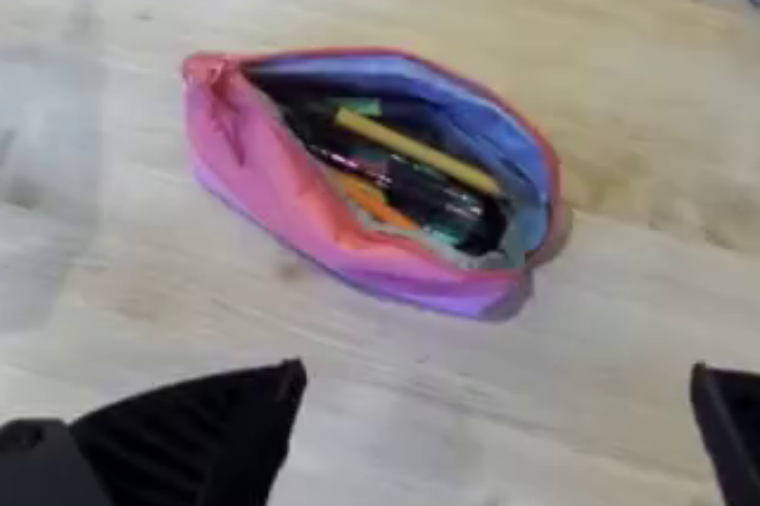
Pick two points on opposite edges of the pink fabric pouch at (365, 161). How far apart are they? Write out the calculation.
Physical size ≈ 21.6 cm
Edges: (184, 76), (549, 247)
Size in pixels = √((549 - 184)² + (247 - 76)²) = 403 px
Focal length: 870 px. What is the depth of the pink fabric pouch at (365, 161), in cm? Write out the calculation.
Distance from the camera = focal length × physical size / size in pixels = 870 × 21.6 / 403 = 46.6 cm
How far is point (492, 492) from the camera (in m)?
0.468
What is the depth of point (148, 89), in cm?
55.1
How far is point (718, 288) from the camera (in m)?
0.500
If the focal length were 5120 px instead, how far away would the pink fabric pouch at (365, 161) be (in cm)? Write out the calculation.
Distance from the camera = focal length × physical size / size in pixels = 5120 × 21.6 / 403 = 274.4 cm
